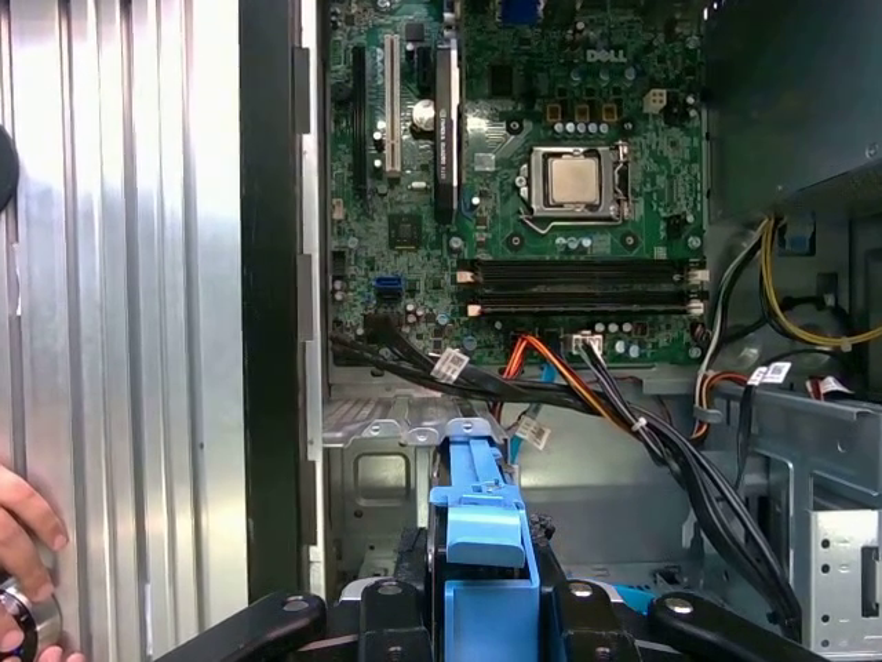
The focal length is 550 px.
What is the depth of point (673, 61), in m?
0.35
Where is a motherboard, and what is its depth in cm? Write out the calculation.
Location: (516, 157)
Opposite edges: (331, 182), (702, 182)
Size in pixels = 702 - 331 = 371 px
Physical size ~ 24.2 cm
Distance from the camera = focal length * physical size / size in pixels = 550 * 24.2 / 371 = 35.9 cm
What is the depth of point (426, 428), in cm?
22.3
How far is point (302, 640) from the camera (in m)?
0.10
